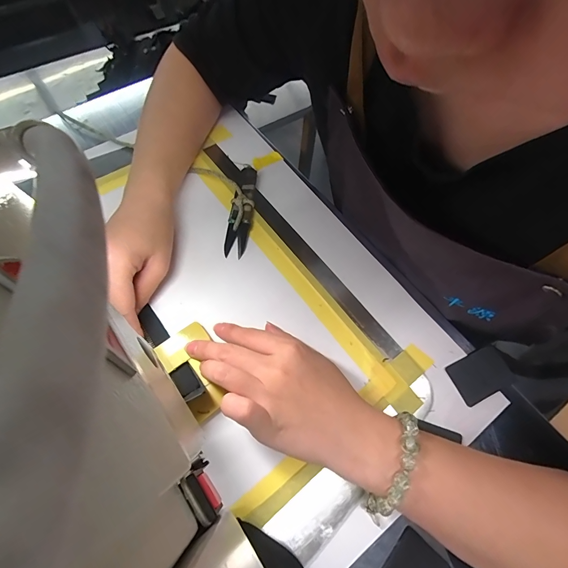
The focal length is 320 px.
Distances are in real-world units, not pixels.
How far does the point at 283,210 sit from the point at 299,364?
0.18 meters

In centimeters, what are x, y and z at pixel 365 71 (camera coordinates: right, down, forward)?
(6.0, -15.7, 23.6)

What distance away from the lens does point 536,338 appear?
0.23 meters

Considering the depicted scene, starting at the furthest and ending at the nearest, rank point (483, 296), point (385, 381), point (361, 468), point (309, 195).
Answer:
1. point (309, 195)
2. point (385, 381)
3. point (483, 296)
4. point (361, 468)

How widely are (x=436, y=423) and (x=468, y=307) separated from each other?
0.10 meters

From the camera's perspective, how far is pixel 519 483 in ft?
0.66

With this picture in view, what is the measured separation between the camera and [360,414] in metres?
0.21

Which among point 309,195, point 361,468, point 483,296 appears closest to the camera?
point 361,468

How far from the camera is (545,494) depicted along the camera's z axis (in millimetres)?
194

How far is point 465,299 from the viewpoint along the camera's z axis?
10.08 inches

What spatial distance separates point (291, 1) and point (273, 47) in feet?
0.12

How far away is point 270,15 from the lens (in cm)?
28.1

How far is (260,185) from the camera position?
36.0 centimetres

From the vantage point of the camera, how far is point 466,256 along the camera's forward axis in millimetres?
210

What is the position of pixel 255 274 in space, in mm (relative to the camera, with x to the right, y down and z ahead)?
(-28, -9, 313)

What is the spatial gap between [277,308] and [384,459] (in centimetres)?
14.8

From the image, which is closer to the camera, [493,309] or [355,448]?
[355,448]

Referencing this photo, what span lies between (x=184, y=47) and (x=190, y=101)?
0.198ft

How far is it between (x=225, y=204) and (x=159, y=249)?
97mm

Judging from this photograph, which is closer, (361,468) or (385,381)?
(361,468)

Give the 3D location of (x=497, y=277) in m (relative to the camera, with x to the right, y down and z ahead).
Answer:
(0.143, -0.004, 0.213)

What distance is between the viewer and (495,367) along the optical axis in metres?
0.28

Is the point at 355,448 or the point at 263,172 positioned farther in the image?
the point at 263,172
